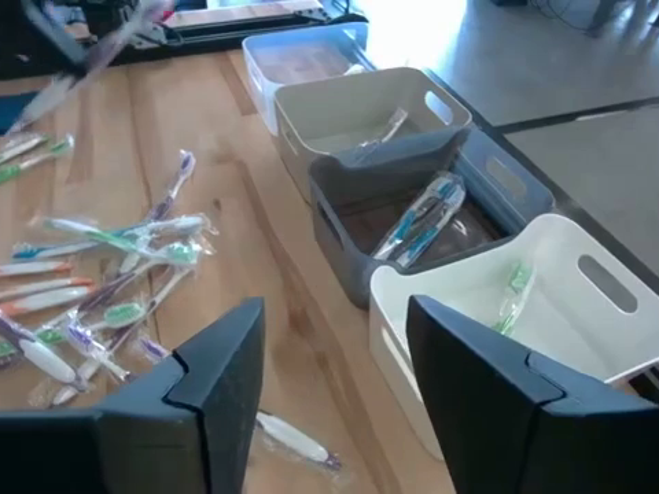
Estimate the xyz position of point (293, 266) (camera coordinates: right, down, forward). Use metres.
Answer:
(-0.037, 0.019, 0.440)

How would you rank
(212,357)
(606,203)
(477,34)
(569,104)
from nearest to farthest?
(212,357)
(606,203)
(569,104)
(477,34)

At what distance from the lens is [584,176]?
1.891m

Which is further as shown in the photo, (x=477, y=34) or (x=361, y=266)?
(x=477, y=34)

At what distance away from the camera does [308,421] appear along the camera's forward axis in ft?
1.123

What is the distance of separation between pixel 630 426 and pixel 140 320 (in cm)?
38.9

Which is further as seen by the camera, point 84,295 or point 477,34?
point 477,34

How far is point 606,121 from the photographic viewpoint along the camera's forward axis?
85.72 inches

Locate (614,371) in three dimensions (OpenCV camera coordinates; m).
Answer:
(0.232, 0.101, 0.377)

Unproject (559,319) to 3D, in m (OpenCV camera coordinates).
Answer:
(0.206, 0.065, 0.413)

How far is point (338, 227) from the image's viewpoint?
37.6cm

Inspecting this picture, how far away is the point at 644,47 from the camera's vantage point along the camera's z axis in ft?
8.957

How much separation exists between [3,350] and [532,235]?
45.9 cm

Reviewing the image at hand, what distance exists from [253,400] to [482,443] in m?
0.043

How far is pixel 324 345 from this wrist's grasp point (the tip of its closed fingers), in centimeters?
28.5

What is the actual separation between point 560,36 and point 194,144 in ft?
9.825

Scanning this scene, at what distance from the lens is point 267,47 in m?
0.663

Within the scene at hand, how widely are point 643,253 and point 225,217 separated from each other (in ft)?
5.462

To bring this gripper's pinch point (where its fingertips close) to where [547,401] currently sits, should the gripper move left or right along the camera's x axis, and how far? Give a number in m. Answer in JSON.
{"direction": "right", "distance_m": 0.025}

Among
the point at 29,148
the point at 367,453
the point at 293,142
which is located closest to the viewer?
the point at 367,453

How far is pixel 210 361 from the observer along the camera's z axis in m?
0.070

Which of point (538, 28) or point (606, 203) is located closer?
point (606, 203)

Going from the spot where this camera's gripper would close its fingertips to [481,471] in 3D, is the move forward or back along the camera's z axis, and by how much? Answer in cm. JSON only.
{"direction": "back", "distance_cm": 3.4}

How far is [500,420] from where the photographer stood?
7.0cm

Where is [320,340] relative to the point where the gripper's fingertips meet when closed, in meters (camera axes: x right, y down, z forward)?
(-0.012, 0.064, 0.279)

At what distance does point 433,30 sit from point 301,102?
8.712 ft

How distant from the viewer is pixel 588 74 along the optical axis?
2473 mm
